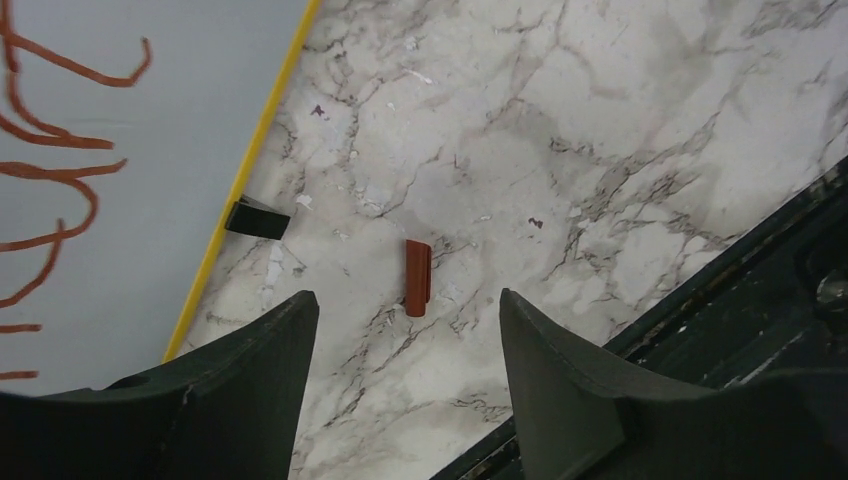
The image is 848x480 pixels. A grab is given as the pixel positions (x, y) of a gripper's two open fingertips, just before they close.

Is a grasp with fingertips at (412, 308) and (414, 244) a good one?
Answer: No

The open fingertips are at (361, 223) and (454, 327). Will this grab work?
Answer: No

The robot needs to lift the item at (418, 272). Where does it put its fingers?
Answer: [[413, 215], [413, 335]]

